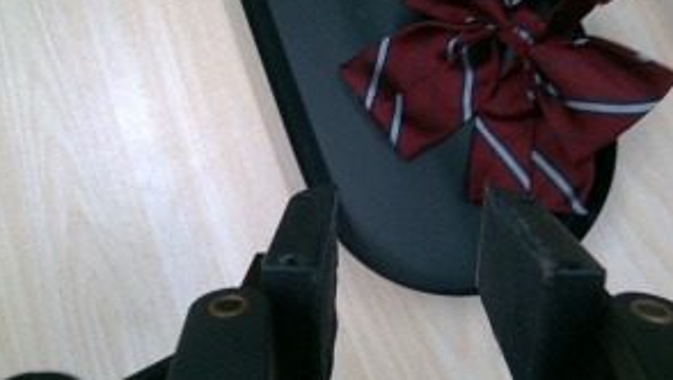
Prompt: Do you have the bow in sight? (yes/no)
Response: yes

